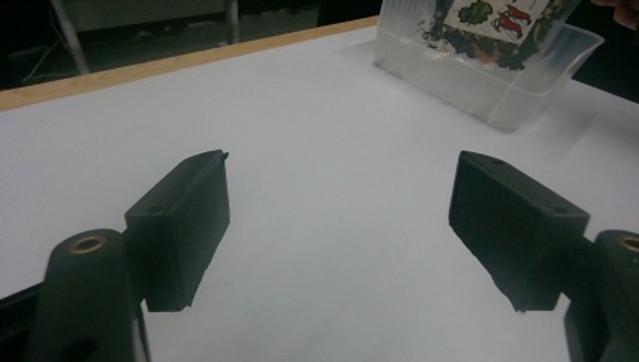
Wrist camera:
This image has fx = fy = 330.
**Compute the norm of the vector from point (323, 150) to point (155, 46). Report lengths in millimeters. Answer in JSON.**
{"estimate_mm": 1912}

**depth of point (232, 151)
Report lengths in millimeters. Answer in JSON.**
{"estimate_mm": 289}

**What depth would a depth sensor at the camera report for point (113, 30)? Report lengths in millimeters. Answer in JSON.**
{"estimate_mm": 1719}

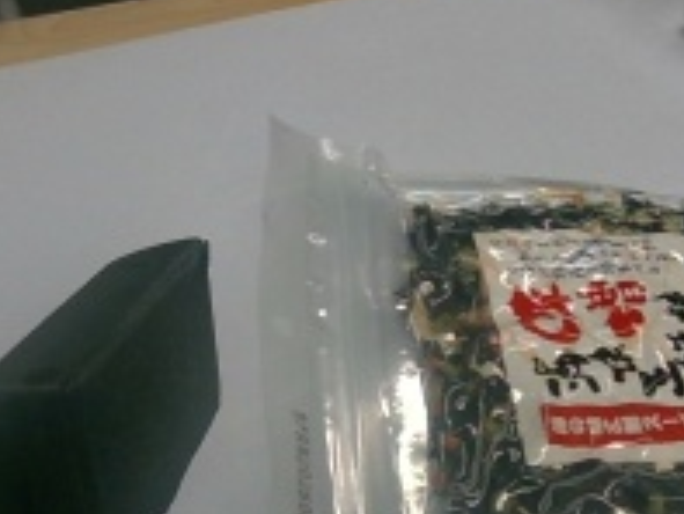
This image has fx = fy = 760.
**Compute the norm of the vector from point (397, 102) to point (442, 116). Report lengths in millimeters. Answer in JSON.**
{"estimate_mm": 22}

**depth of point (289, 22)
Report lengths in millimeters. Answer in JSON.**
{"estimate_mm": 406}

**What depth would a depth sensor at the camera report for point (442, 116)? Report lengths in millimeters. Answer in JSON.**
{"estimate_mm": 351}

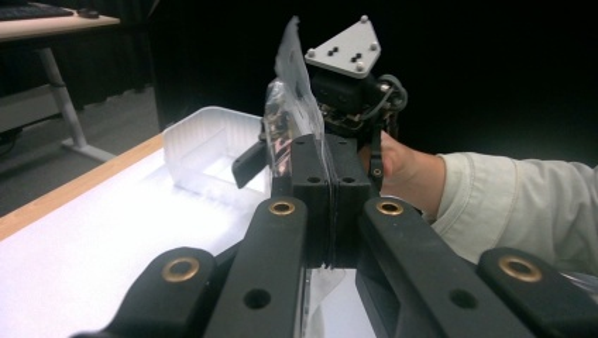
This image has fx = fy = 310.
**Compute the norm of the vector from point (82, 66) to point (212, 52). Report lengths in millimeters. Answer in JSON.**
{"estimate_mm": 1374}

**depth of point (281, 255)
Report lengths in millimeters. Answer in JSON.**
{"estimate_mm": 60}

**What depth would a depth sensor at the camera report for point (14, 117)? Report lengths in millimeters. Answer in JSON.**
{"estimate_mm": 1433}

